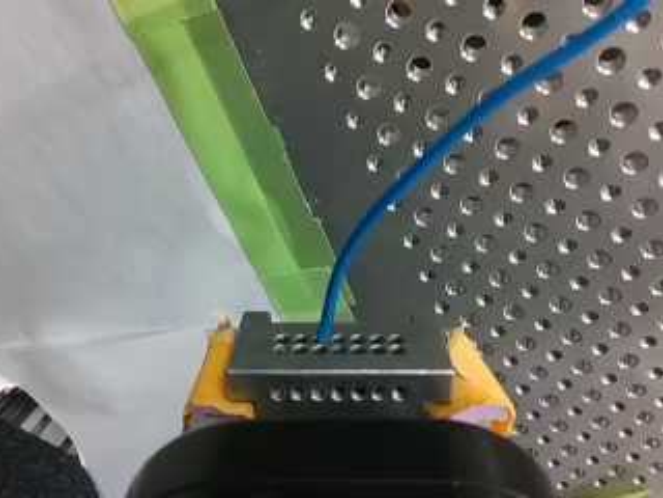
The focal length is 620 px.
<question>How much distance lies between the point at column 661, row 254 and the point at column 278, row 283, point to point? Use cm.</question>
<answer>16.8</answer>
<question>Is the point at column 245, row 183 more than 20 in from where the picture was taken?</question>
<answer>nope</answer>
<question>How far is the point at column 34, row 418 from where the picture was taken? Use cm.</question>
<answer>51.3</answer>
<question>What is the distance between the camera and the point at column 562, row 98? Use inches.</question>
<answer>8.7</answer>
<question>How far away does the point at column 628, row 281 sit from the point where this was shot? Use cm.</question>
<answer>26.0</answer>
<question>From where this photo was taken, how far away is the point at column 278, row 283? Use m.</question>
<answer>0.308</answer>
